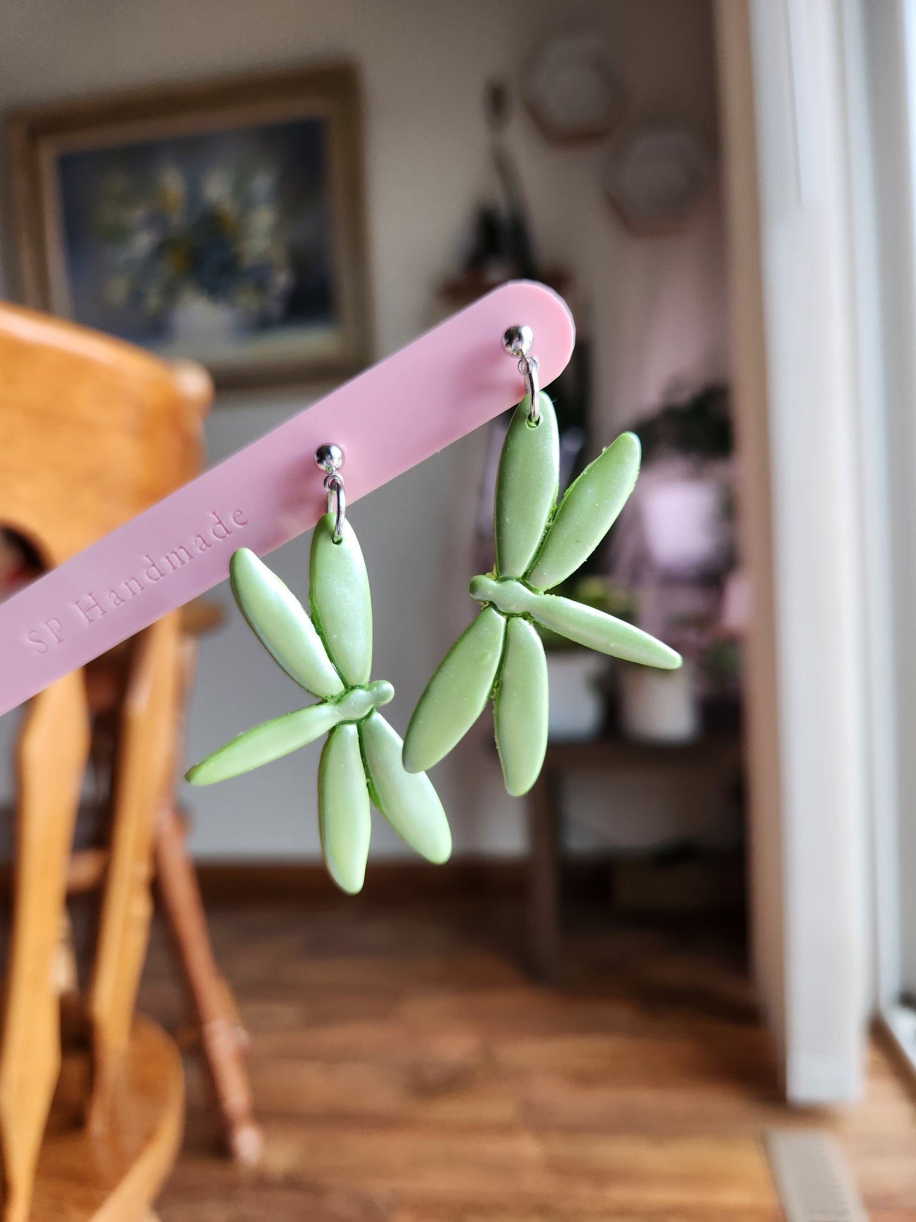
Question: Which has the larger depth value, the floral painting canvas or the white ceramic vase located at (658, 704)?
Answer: The floral painting canvas.

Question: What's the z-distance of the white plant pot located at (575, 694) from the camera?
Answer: 5.5 ft.

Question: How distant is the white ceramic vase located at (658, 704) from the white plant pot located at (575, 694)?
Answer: 0.4 ft.

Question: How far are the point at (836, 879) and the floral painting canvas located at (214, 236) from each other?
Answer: 4.8 ft.

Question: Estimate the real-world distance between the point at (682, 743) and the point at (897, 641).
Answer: 1.1 ft.

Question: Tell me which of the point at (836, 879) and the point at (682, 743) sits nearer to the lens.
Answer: The point at (836, 879).

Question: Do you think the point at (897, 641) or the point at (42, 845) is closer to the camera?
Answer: The point at (42, 845).

